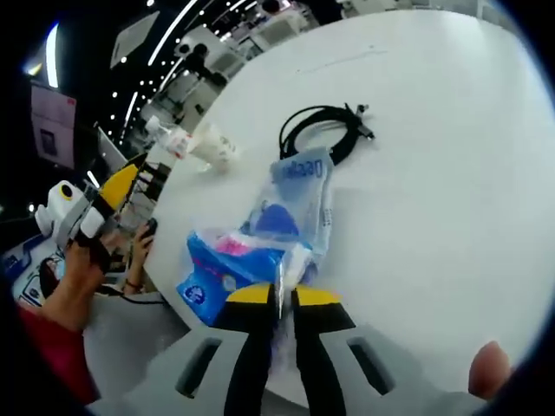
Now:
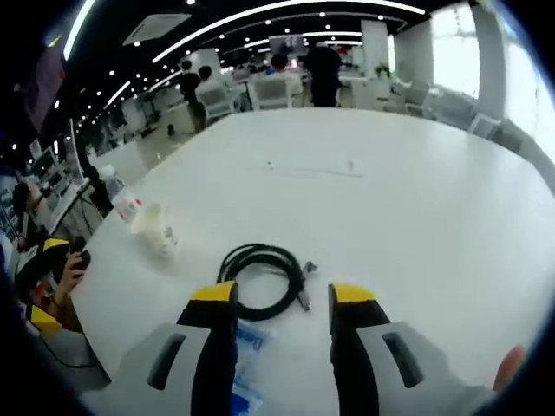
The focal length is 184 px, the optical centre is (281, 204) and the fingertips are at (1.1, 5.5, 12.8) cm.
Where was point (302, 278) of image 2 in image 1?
[357, 118]
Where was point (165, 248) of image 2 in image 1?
[224, 155]
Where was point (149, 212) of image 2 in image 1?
[201, 133]
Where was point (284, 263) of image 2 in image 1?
[336, 112]
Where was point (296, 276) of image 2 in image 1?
[351, 119]
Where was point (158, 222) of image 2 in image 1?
[211, 132]
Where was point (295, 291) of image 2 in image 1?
[354, 129]
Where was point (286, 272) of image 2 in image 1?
[341, 121]
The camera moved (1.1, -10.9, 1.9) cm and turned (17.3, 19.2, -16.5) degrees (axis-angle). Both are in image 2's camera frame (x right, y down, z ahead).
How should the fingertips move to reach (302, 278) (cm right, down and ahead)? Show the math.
Match in image 1: (357, 118)
Lens distortion: too large to triangulate
Estimated depth ≈ 20.7 cm
Right of the camera ≈ 2.5 cm
Down from the camera ≈ 8.9 cm
From the fingertips = (right, down, depth) - fingertips = (2.5, 8.9, 20.7) - (1.1, 5.5, 12.8) = (1.4, 3.4, 7.9) cm
Between the fingers? no
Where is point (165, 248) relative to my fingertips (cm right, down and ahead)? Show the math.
Match in image 1: (224, 155)
Lens distortion: too large to triangulate
Estimated depth ≈ 25.5 cm
Right of the camera ≈ -19.2 cm
Down from the camera ≈ 7.3 cm
From the fingertips = (right, down, depth) - fingertips = (-19.2, 7.3, 25.5) - (1.1, 5.5, 12.8) = (-20.3, 1.8, 12.7) cm
Between the fingers? no
